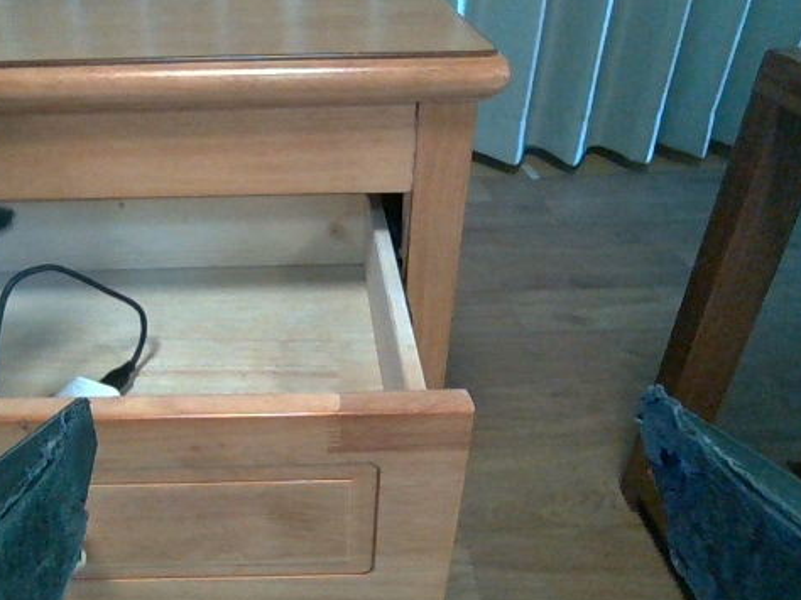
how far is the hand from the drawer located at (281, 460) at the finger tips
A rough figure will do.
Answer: 20 cm.
